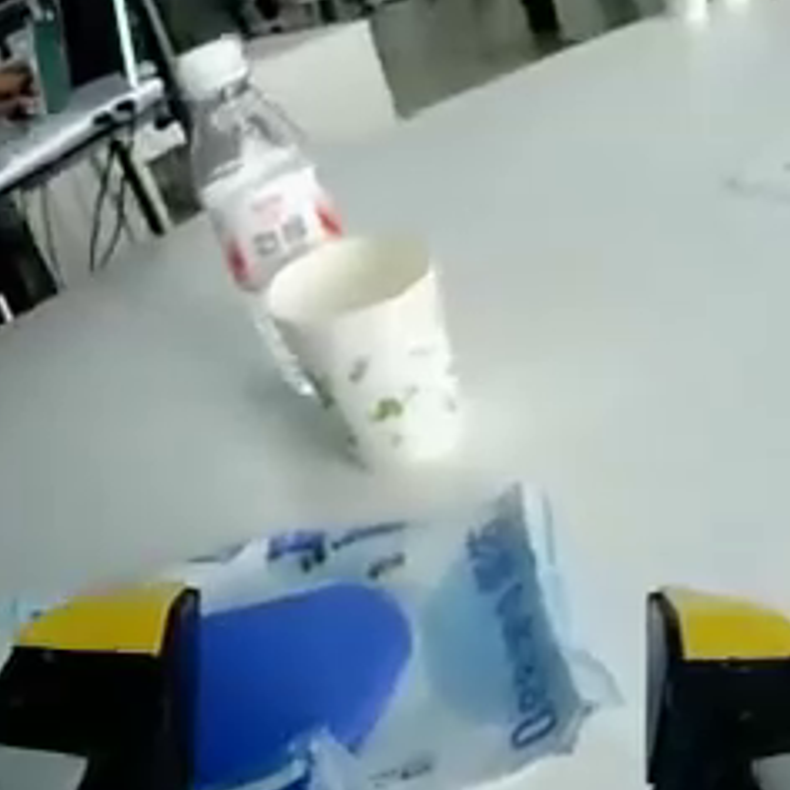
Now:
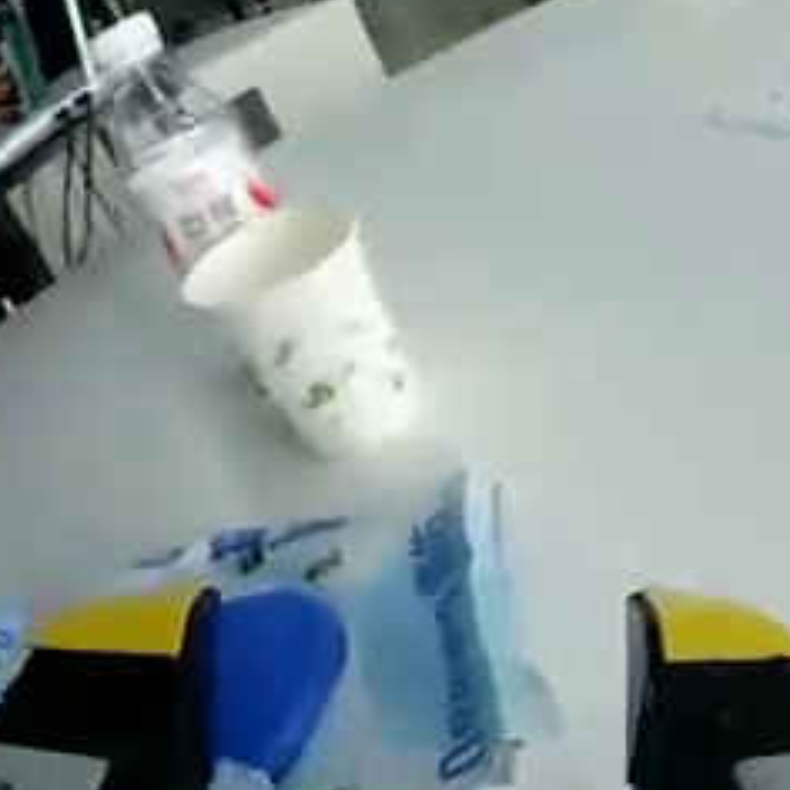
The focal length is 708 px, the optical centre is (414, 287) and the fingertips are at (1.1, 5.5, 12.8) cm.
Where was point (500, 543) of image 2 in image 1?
[553, 548]
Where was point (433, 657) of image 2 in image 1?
[496, 646]
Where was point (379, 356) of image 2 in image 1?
[439, 378]
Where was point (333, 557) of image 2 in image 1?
[396, 557]
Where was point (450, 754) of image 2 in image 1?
[520, 727]
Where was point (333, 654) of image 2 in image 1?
[398, 642]
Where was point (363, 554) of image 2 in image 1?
[425, 555]
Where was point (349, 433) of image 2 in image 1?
[407, 446]
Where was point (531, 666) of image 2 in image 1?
[589, 653]
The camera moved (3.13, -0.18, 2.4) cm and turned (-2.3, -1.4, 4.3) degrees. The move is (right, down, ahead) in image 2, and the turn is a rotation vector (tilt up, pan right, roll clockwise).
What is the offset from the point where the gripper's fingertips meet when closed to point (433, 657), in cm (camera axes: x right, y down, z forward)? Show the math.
In image 1: (496, 646)
Lens distortion: too large to triangulate
Depth: about 16.3 cm
Right of the camera: about 0.5 cm
Down from the camera: about 9.4 cm
From the fingertips = (right, down, depth) - fingertips = (0.5, 9.4, 16.3) - (1.1, 5.5, 12.8) = (-0.6, 3.9, 3.5) cm
Between the fingers? no
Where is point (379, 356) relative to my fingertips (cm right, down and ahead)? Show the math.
In image 1: (439, 378)
Lens distortion: small
With the camera's turn undone = (439, 378) rotated by (2.3, 1.4, -4.3) degrees = (462, 347)
Disparity in x = 462 - 379 = 83 px
Pixels from centre = 462 - 414 = 48 px
Depth = (focal length * move right - pixels from centre * move ahead) / disparity = (708 * 3.13 - 48 * 2.4) / 83 = (2216.04 - 115.2) / 83 = 2100.84 / 83 = 25.3 cm
Right of the camera = (x - centre x) * depth / focal length = (379 - 414) * 25.3 / 708 = -1.3 cm
Down from the camera = (y - centre y) * depth / focal length = (356 - 287) * 25.3 / 708 = 2.5 cm
From the fingertips = (right, down, depth) - fingertips = (-1.3, 2.5, 25.3) - (1.1, 5.5, 12.8) = (-2.4, -3.0, 12.5) cm
Between the fingers? no
